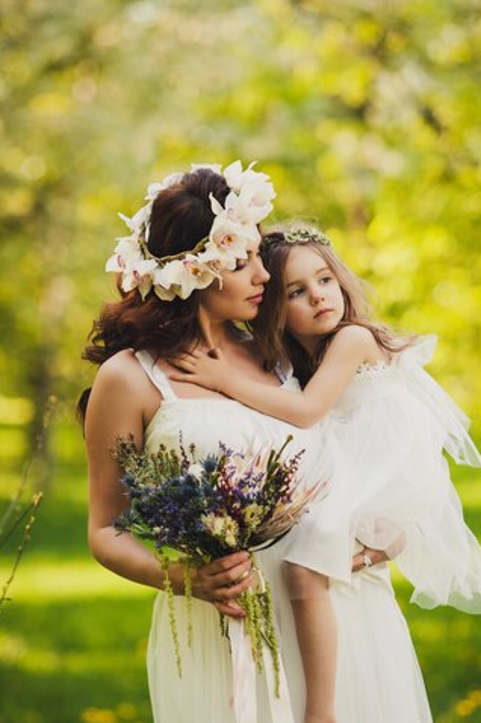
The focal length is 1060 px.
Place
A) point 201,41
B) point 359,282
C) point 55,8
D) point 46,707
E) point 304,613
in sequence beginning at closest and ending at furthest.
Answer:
1. point 304,613
2. point 359,282
3. point 46,707
4. point 55,8
5. point 201,41

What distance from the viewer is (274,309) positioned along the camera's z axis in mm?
3383

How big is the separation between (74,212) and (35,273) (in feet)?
3.41

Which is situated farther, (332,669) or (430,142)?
(430,142)

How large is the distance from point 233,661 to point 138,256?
117 centimetres

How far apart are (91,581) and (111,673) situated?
331 cm

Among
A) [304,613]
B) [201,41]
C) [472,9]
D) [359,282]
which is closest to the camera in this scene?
[304,613]

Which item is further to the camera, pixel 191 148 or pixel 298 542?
pixel 191 148

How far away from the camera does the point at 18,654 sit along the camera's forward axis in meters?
7.76

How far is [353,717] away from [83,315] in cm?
1194

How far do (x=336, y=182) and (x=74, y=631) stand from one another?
6739 millimetres

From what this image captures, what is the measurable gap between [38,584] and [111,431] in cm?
790

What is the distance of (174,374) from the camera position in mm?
3024

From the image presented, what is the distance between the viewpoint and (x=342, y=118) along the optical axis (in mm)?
10849

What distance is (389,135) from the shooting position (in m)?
8.95

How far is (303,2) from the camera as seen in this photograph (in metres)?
10.00

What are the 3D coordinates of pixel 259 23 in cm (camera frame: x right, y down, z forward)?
(21, -366, 1149)

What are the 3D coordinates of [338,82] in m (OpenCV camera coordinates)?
(0.91, -2.61, 9.93)

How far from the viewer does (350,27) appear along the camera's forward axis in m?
9.60

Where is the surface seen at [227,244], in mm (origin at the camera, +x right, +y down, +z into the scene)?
(-36, -330, 2986)

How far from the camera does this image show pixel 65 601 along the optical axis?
9.63 metres

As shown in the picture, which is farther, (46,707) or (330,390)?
(46,707)

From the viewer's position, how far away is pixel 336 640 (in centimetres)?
289
